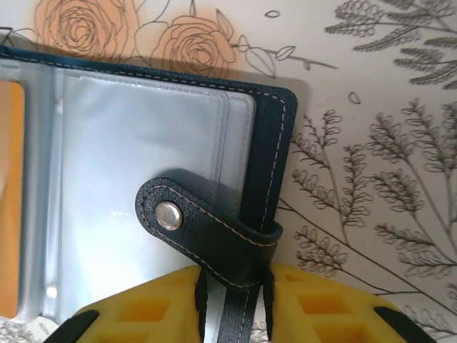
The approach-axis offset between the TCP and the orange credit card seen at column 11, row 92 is 0.023 metres.
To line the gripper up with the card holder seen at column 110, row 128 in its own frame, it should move 0.041 metres to the left and 0.046 metres up.
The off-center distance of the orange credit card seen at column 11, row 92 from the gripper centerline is 0.072 metres to the left.
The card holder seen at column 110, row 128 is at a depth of 0.092 metres.
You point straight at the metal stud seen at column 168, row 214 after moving 0.020 metres to the left and 0.024 metres up.
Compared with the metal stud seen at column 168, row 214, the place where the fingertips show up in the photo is lower.
